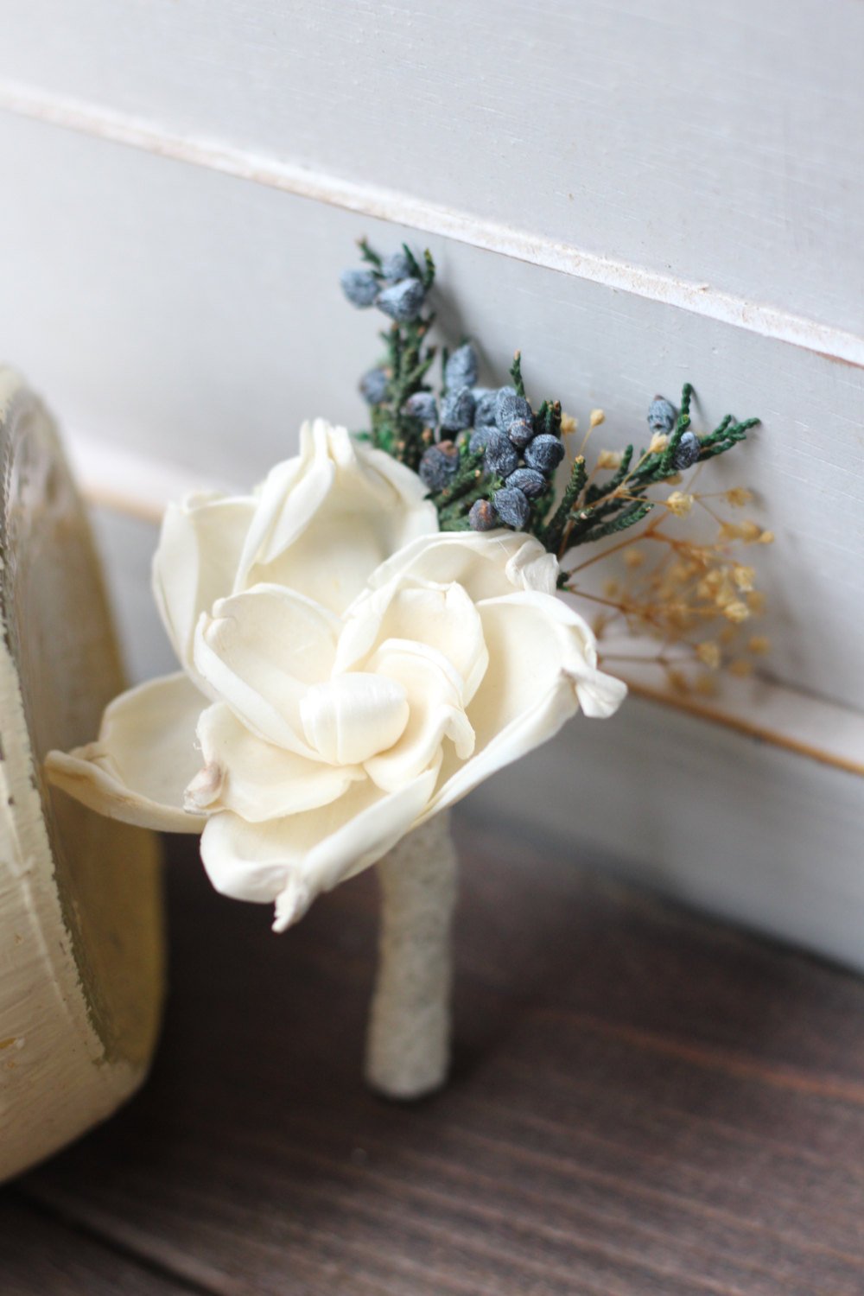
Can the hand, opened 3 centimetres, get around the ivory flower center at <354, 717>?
yes

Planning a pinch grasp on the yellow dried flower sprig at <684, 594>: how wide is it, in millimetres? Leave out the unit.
25

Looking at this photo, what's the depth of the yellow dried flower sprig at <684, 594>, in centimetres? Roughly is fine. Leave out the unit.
28

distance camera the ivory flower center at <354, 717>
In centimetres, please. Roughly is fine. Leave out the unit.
24

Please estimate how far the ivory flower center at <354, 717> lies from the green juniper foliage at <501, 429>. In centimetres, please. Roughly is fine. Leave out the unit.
5

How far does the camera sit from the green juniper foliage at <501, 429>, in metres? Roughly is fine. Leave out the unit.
0.25

